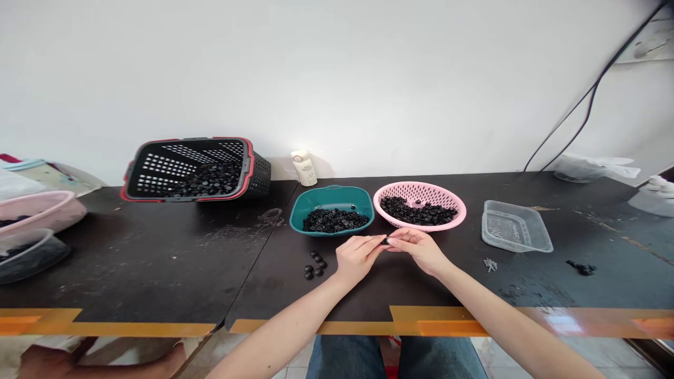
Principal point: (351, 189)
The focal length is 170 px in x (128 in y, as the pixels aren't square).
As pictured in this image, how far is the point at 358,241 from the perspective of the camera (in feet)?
1.028

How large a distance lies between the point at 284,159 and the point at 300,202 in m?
0.342

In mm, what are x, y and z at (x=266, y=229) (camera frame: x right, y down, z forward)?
(-252, 158, 494)

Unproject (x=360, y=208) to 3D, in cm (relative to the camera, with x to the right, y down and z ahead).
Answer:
(3.1, 8.3, 54.4)

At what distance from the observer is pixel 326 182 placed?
739 mm

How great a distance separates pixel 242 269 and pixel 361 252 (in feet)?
1.008

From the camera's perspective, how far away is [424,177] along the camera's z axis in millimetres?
720

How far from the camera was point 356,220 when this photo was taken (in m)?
0.462

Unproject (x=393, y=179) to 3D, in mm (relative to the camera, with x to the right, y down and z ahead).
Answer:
(186, -62, 741)

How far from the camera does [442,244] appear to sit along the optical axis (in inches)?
16.96

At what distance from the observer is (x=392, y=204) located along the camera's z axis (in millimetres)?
511

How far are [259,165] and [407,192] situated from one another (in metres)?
0.514

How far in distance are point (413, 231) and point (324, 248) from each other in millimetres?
234

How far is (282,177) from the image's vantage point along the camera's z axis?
0.716 metres

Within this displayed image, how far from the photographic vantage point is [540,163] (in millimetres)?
687

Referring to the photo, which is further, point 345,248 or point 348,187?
point 348,187

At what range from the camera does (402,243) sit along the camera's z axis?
30.2 centimetres

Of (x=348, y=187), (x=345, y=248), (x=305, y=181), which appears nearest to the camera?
(x=345, y=248)

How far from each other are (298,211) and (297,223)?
4.7 centimetres

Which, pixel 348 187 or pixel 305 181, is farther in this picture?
pixel 305 181

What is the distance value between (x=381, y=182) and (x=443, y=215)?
1.181 ft

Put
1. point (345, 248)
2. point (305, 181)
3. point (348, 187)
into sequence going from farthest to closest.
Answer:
point (305, 181) > point (348, 187) > point (345, 248)
